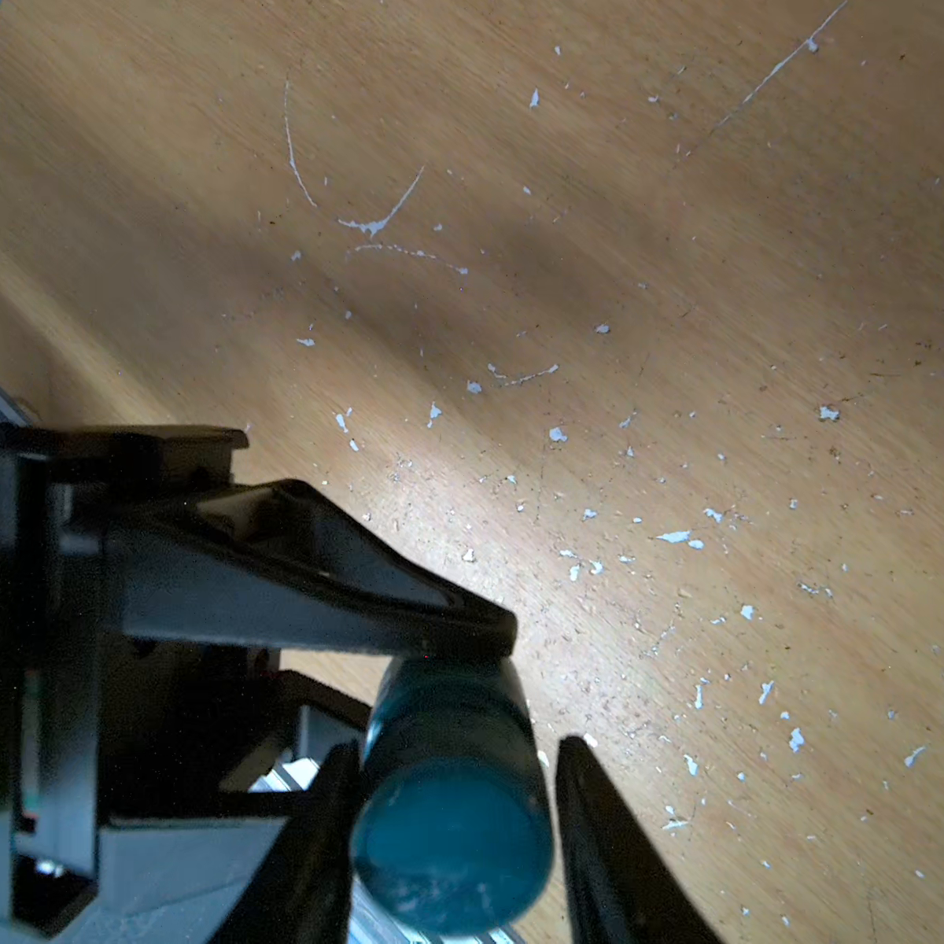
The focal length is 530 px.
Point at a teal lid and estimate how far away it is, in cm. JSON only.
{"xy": [448, 837], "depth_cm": 7.6}
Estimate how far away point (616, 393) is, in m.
0.26
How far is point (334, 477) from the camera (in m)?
0.31
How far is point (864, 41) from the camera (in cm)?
21.0
